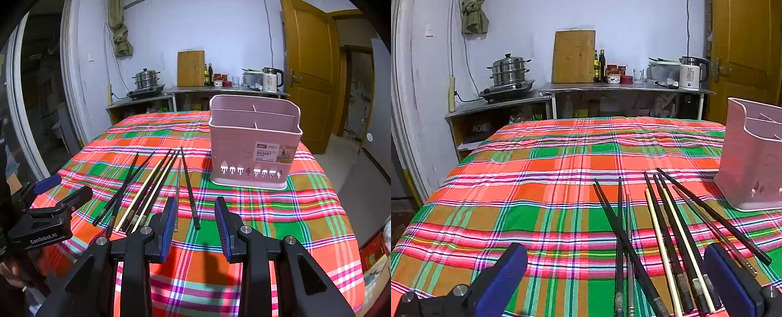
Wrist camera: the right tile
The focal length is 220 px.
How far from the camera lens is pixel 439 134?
1.153 m

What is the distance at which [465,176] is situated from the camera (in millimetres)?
362

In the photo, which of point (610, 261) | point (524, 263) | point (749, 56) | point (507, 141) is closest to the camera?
point (524, 263)

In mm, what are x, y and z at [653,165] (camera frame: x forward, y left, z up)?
(365, -115, -11)

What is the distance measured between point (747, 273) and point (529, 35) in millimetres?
1840

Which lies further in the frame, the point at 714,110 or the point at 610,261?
the point at 714,110

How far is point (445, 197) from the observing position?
0.305 m

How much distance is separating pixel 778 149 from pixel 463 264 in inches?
15.51

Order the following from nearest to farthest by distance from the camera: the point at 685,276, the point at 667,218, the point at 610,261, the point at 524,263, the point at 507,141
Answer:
the point at 524,263 < the point at 685,276 < the point at 610,261 < the point at 667,218 < the point at 507,141

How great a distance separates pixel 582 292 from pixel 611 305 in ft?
0.095

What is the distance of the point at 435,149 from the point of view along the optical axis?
1.134 m

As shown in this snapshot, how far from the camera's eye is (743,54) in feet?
4.094

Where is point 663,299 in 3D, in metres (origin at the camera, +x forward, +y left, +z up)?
(0.148, -0.063, -0.120)

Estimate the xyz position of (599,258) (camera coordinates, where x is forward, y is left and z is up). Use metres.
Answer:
(0.201, -0.011, -0.099)

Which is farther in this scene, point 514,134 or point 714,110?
point 714,110

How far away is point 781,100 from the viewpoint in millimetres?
2217

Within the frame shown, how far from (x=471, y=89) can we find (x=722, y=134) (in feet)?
5.629

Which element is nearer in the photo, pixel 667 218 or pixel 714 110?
pixel 667 218

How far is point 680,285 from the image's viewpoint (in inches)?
6.14

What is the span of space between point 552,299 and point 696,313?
4.90 inches

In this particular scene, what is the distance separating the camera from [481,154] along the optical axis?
44.2 centimetres

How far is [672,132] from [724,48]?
1359 mm

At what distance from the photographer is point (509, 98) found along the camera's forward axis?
1279mm
